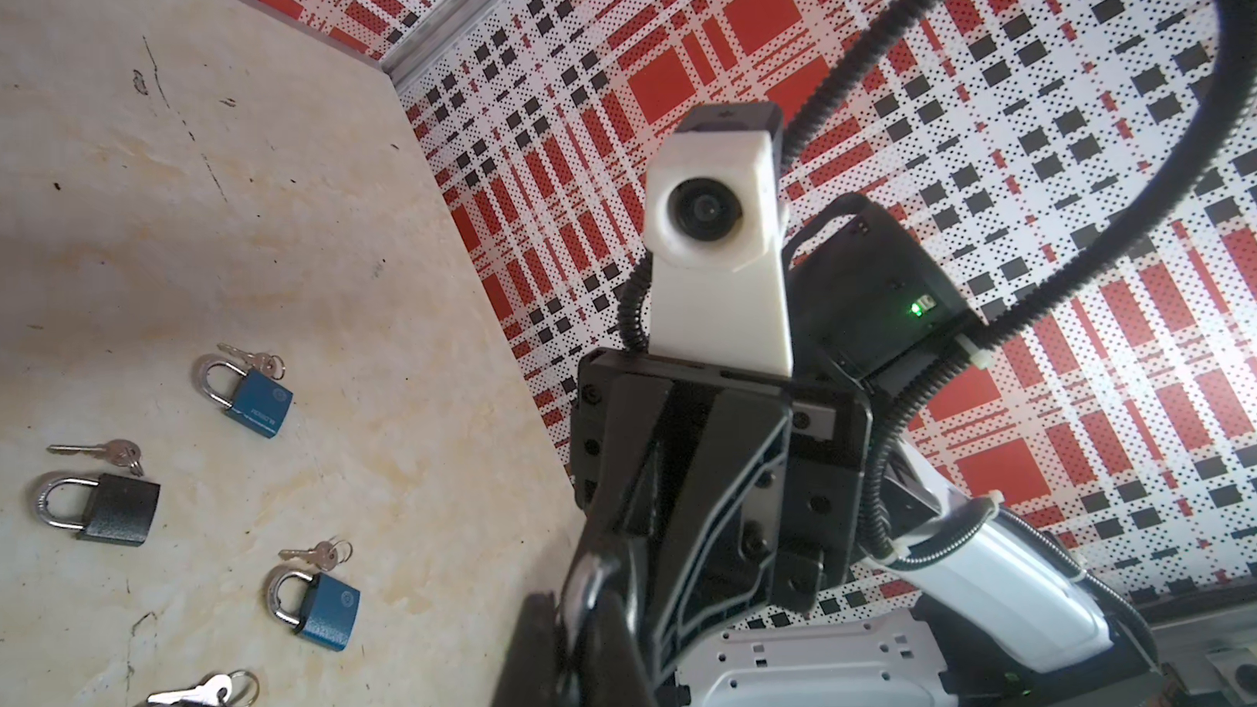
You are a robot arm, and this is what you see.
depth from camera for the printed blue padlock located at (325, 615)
34.7 centimetres.

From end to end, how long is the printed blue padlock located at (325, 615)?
Probably 6.0 centimetres.

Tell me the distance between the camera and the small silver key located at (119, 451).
It's about 30.0 centimetres away.

